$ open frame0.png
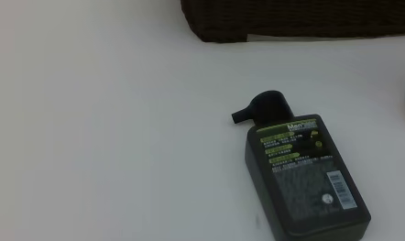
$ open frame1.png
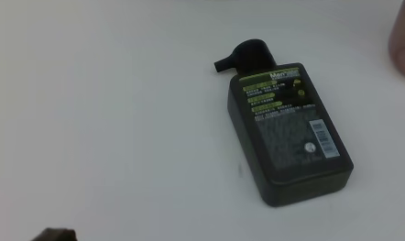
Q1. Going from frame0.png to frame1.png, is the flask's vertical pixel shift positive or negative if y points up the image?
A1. positive

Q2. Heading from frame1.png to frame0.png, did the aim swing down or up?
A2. up

